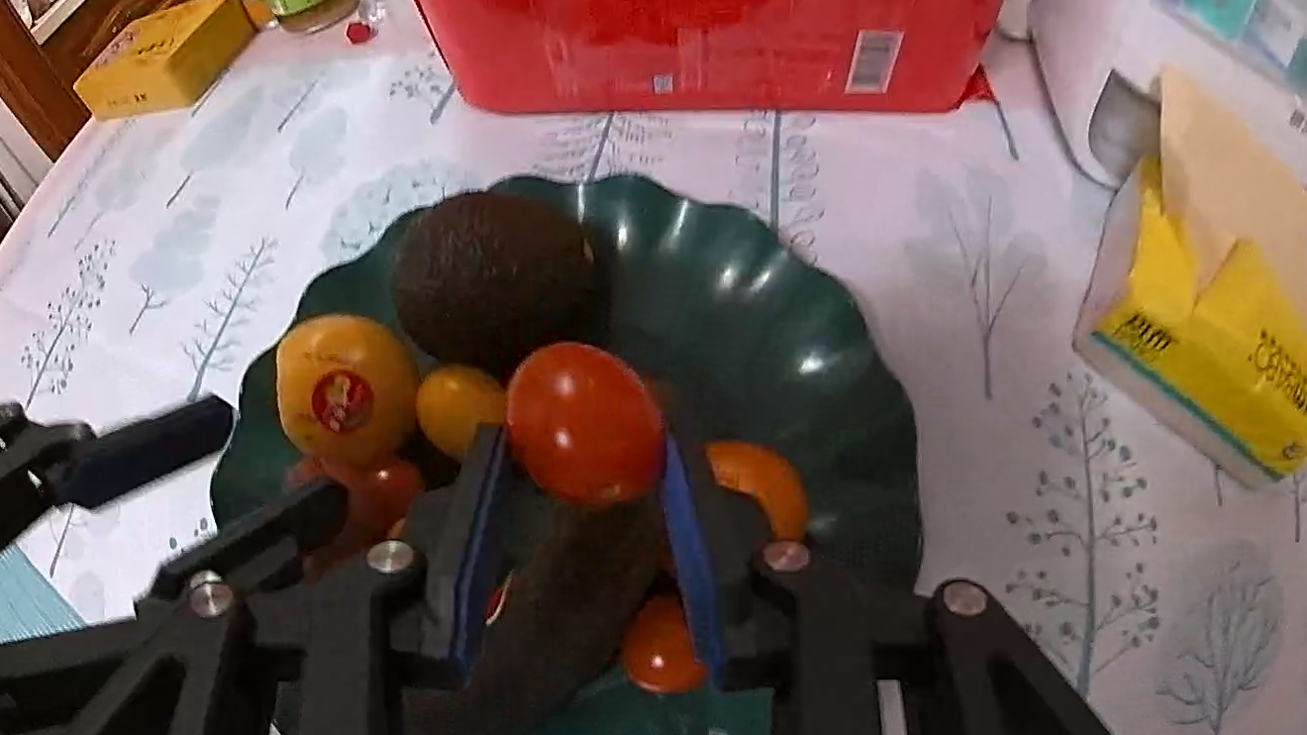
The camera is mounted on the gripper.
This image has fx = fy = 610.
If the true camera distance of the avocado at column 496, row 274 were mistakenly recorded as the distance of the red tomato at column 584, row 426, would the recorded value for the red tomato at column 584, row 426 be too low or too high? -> too high
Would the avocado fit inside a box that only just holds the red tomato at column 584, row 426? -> no
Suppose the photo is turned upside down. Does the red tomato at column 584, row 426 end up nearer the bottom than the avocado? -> no
